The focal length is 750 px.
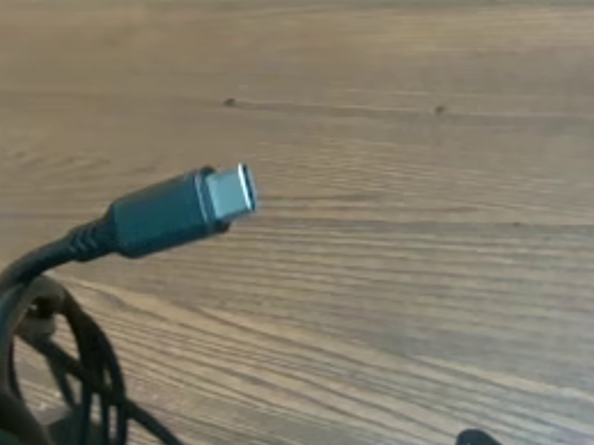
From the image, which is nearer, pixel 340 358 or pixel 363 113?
pixel 340 358

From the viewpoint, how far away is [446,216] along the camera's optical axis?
496 millimetres

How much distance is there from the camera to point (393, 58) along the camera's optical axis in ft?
2.093

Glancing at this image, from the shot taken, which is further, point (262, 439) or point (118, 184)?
point (118, 184)

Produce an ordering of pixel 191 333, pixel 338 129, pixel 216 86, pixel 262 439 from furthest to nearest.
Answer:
pixel 216 86, pixel 338 129, pixel 191 333, pixel 262 439

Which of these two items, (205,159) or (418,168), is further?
(205,159)

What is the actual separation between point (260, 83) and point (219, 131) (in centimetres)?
6.9

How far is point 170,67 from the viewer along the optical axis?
70.7 centimetres

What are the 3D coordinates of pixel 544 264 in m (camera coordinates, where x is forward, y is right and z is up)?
(0.452, 0.146, -0.025)

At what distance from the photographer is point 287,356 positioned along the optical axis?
0.441 metres

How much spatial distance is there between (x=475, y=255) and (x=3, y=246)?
353 mm

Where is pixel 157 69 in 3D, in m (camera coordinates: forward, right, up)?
(0.710, -0.137, 0.148)

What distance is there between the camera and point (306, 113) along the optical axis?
2.001 feet

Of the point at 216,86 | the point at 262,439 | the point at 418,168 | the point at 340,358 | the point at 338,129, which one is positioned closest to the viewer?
the point at 262,439

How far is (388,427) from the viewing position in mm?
397

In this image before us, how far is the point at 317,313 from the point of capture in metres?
0.460

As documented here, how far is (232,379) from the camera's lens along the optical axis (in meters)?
0.438

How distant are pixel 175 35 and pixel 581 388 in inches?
20.82

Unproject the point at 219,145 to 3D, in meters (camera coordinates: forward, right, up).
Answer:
(0.603, -0.064, 0.063)

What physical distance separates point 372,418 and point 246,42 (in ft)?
1.388

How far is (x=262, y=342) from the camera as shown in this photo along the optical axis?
453 millimetres

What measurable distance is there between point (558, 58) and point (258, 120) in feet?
0.797

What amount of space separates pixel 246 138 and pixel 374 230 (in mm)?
155
